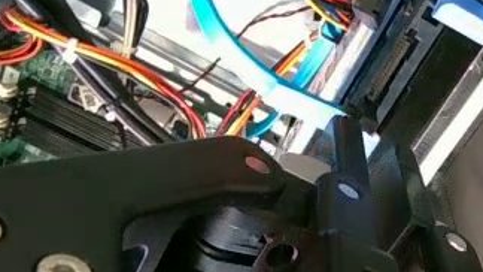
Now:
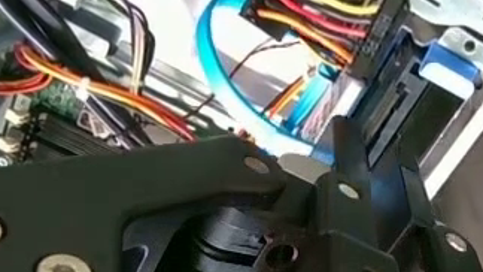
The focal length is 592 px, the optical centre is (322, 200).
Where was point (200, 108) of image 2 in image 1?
[196, 82]
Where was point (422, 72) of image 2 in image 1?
[436, 15]
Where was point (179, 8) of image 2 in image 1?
out of view
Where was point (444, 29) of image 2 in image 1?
out of view
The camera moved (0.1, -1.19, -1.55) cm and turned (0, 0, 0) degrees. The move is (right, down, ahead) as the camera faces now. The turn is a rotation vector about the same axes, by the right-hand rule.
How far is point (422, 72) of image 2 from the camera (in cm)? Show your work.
Same point in image 1: (436, 15)
Lens distortion: small
With the camera's turn undone = (436, 15) rotated by (0, 0, 0) degrees = (436, 15)
Parallax in y = 15 - 72 = -57 px
Pixels from centre = 15 - 200 = -185 px
Depth = (focal length * move down - pixels from centre * move ahead) / parallax = (592 * (-1.19) - (-185) * (-1.55)) / (-57) = (-704.48 - 286.75) / (-57) = -991.23 / (-57) = 17.4 cm
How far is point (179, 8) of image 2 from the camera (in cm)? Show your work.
Same point in image 1: out of view, so can't triangulate
Depth: about 32.6 cm
